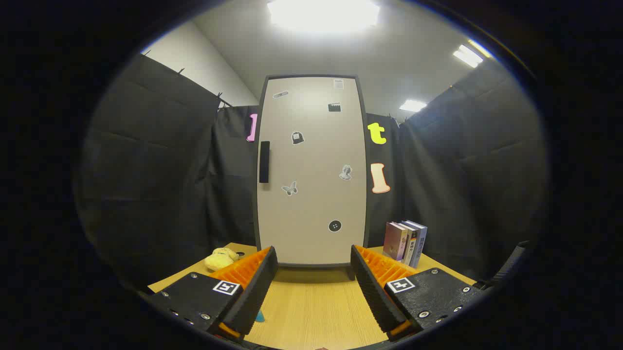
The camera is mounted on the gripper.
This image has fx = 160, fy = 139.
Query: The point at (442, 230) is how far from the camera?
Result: 30 inches
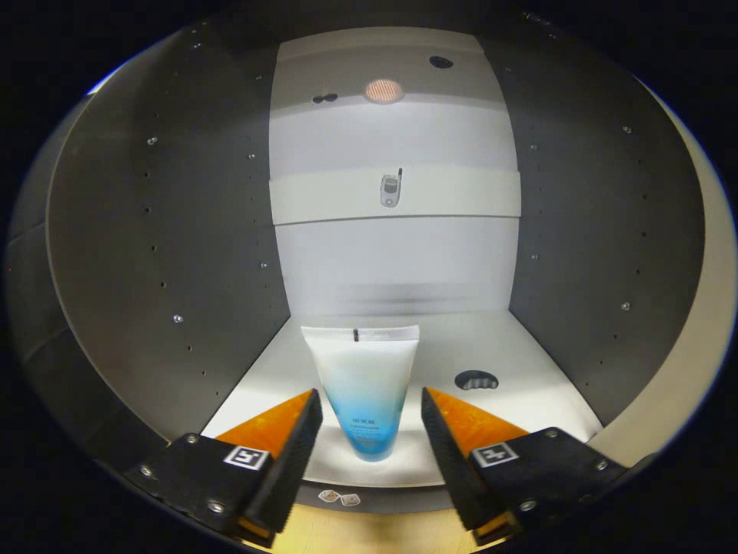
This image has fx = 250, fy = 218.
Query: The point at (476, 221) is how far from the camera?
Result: 12 inches
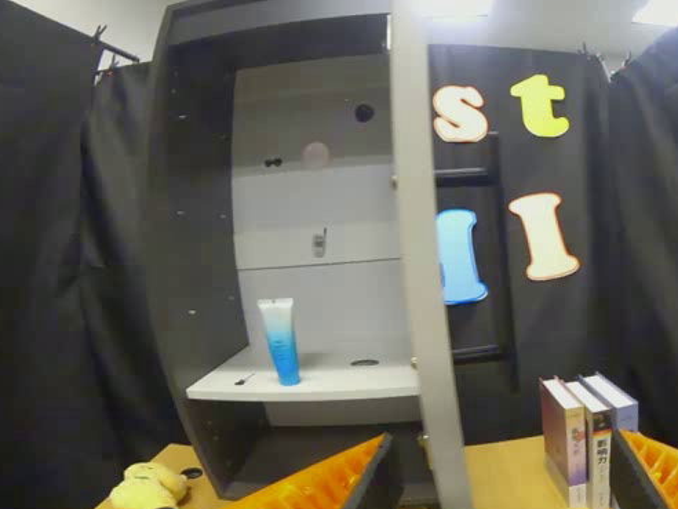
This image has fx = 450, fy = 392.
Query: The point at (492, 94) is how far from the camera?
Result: 54 inches
